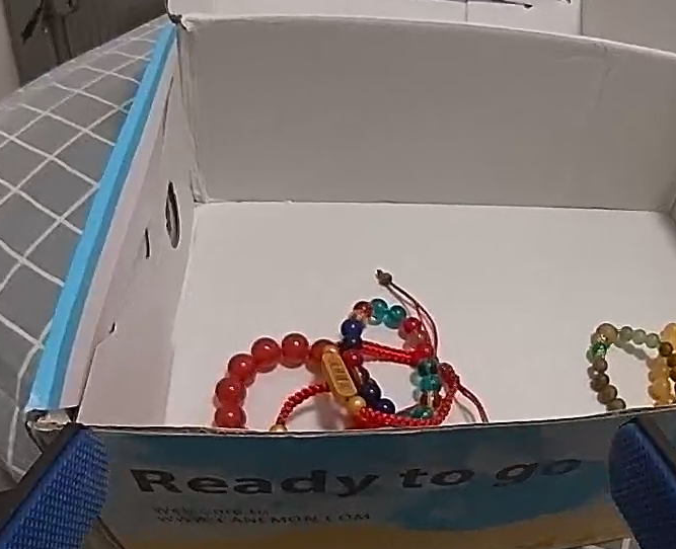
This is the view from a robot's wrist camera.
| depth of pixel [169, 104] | 29.1 centimetres |
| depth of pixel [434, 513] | 18.3 centimetres |
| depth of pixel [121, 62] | 49.8 centimetres |
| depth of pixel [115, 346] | 19.6 centimetres |
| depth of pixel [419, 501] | 17.5 centimetres |
